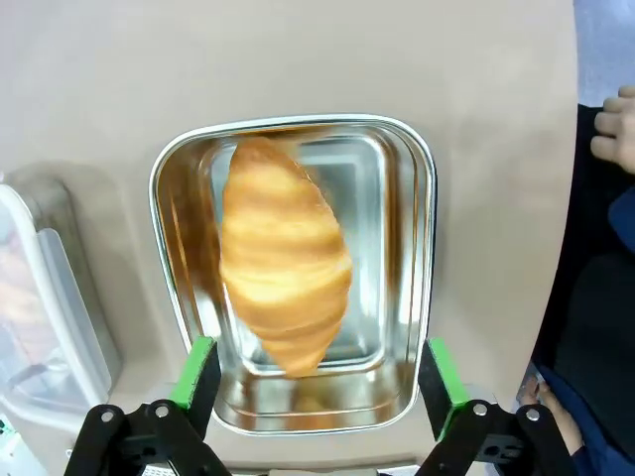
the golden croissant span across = 65 mm
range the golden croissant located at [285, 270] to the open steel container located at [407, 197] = 71 mm
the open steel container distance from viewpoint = 178 mm
